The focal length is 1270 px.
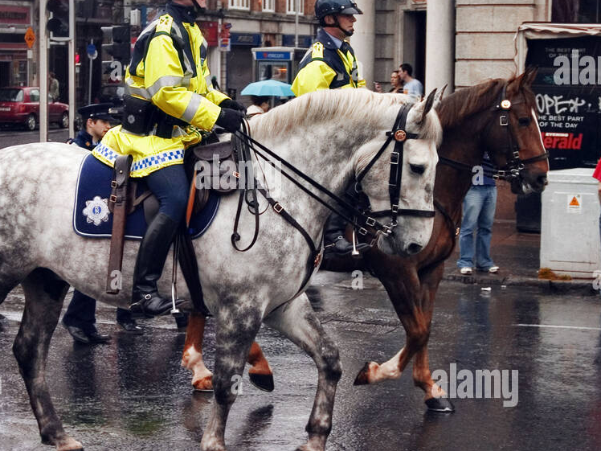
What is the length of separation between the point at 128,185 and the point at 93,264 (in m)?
0.52

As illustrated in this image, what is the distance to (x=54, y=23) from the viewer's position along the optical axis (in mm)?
17467

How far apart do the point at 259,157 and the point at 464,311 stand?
630cm

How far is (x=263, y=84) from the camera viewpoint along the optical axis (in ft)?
77.7

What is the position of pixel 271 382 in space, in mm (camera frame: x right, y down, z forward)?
(-215, 1143, 9246)

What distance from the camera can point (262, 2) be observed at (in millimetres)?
70619

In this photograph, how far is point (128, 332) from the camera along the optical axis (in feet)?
38.5

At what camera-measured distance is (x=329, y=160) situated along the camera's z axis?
7295 millimetres

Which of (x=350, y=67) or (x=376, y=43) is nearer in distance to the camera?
(x=350, y=67)

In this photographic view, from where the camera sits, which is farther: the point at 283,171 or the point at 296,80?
the point at 296,80

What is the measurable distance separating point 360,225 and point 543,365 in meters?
3.86

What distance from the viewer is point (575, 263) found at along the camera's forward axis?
14955 mm

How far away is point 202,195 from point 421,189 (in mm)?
1233

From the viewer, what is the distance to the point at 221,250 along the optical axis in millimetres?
7098

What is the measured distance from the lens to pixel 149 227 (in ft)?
23.2

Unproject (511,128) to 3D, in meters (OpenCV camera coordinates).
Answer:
(1.59, -0.74, 9.67)

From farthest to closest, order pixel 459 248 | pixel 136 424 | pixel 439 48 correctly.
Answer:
pixel 439 48 > pixel 459 248 > pixel 136 424

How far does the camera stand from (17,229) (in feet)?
24.6

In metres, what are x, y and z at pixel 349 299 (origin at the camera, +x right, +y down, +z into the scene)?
(0.53, 0.79, 13.66)

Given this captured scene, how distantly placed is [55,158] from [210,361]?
12.0 feet

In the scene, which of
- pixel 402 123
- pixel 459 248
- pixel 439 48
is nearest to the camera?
pixel 402 123

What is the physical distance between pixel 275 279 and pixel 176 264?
23.8 inches

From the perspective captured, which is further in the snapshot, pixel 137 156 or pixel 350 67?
pixel 350 67
